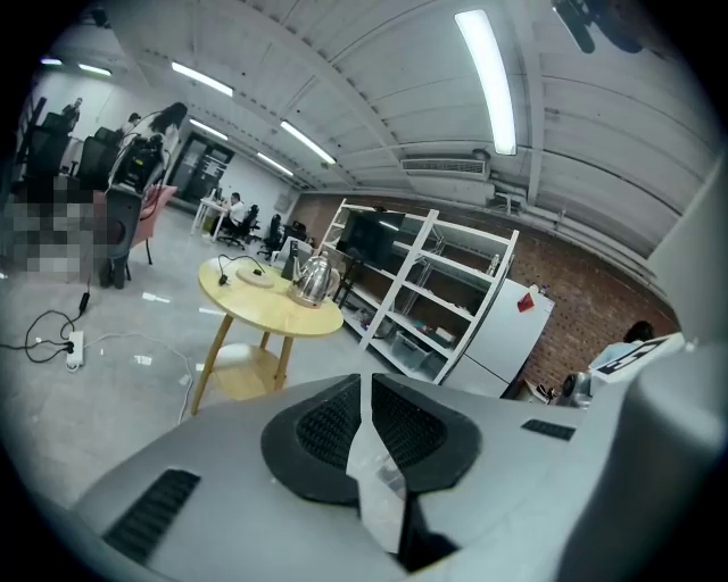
Q: What is the distance between the camera and point 366,284? Tell me briefly.
A: Estimated at 321 centimetres.
Q: From the viewpoint of this shot, is point 387,138 under 460 centimetres away?
A: yes
Q: What's the camera depth reading for point 446,213? Tell me briefly.
A: I'd say 254 centimetres.
Q: What's the camera depth reading for the tabletop at 274,310? Tell me briefly.
A: It's 49 centimetres away.
Q: Along the viewing direction, how far away is the kettle at 315,279? Tell me briefly.
A: 65 centimetres or so.
Q: Point 347,325 or point 324,300, farther from camera? Tell me briefly.
A: That's point 347,325.
Q: Point 312,374 and point 416,176: how much farther off is the second one? Tell me briefly.
A: That's about 103 centimetres.
